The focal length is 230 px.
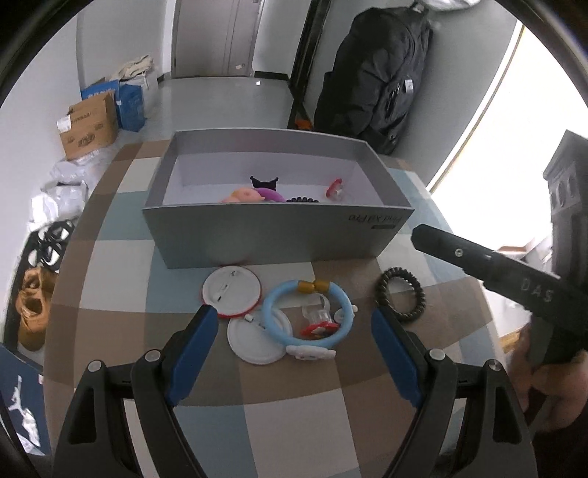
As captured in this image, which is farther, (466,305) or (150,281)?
(466,305)

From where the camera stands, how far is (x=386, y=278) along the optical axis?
17.9 cm

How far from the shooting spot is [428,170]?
396mm

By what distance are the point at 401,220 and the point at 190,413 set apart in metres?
0.197

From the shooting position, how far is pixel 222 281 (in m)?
0.153

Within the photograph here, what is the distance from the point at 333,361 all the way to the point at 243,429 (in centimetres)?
7.5

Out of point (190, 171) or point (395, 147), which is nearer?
point (190, 171)

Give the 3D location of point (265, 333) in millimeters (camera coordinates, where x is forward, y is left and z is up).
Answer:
(139, 18, -53)

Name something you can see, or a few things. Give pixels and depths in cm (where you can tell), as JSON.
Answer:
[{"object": "black coil hair band", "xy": [402, 294]}, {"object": "red clip", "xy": [334, 189], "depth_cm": 21.8}, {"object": "black backpack", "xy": [375, 81], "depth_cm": 33.8}, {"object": "rack", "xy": [13, 314]}, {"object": "grey open box", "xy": [272, 239], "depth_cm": 14.9}, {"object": "light blue ring bracelet", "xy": [276, 313]}]

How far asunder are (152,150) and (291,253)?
226mm

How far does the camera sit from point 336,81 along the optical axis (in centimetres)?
42.2

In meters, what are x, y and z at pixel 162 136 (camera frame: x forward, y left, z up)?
(0.952, 0.700, 0.614)

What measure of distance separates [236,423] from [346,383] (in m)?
0.076

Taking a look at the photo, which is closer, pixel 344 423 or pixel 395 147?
pixel 344 423

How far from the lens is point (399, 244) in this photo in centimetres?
21.5

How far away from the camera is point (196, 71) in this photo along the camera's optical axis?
1.592 metres

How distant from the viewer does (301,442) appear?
10.2 centimetres

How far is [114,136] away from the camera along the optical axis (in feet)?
2.216
